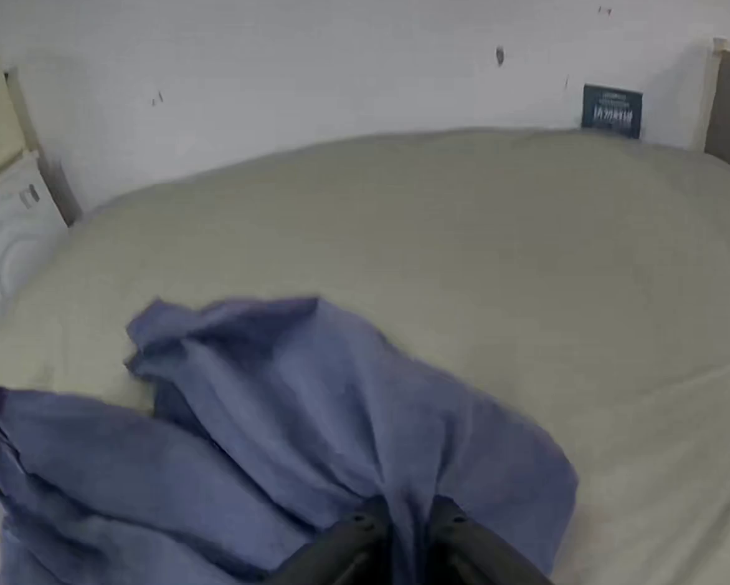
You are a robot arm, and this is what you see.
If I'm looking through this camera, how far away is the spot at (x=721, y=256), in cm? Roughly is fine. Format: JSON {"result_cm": 28}
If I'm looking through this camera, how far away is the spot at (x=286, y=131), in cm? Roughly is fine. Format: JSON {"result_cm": 94}
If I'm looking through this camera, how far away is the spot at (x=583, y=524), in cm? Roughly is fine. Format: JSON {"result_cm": 15}
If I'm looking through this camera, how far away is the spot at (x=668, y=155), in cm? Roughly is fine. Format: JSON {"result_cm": 55}
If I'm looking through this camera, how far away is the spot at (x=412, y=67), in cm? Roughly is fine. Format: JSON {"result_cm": 78}
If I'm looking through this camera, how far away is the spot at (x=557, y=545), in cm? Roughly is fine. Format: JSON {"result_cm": 14}
